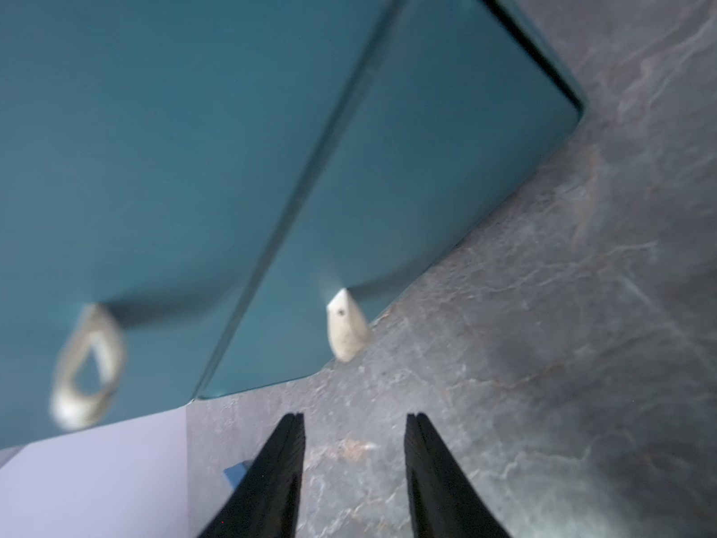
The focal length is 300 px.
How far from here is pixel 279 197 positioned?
6.3 centimetres

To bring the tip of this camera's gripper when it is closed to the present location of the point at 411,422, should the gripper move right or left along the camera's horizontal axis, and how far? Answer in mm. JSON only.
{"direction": "right", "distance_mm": 17}

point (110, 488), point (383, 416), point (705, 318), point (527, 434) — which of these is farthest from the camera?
point (110, 488)

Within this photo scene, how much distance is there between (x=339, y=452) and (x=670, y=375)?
16.2 centimetres

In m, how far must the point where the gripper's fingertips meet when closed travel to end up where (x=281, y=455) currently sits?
0.03

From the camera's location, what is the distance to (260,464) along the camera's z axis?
72 millimetres

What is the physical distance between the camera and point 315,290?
0.363 ft

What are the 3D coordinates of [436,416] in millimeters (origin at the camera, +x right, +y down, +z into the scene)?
(33, 59, 132)

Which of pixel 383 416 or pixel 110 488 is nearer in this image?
pixel 383 416

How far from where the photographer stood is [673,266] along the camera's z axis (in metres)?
0.08

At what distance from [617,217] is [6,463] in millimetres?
774

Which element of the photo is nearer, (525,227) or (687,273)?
(687,273)

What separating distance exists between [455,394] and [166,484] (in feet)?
2.16

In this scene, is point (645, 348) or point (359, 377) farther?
point (359, 377)

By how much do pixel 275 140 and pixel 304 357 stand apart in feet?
0.43

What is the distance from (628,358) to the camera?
0.08m

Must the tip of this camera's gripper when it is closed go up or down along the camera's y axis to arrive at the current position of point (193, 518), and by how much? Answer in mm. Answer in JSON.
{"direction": "down", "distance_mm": 331}

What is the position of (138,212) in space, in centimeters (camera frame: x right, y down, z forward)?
(-3.9, -0.9, 5.2)

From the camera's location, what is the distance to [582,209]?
0.09 metres

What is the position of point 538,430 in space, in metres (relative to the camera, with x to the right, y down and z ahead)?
(0.059, 0.049, 0.101)

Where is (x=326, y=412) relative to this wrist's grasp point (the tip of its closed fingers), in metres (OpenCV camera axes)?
(-0.019, 0.038, 0.100)

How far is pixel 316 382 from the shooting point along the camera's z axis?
206mm

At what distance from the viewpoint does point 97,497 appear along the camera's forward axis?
500 millimetres

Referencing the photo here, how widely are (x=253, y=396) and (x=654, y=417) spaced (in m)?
0.29

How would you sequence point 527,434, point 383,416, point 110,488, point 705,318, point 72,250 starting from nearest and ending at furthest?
point 72,250 → point 705,318 → point 527,434 → point 383,416 → point 110,488

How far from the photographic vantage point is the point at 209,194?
55 millimetres

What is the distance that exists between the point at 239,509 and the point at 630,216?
11.7 cm
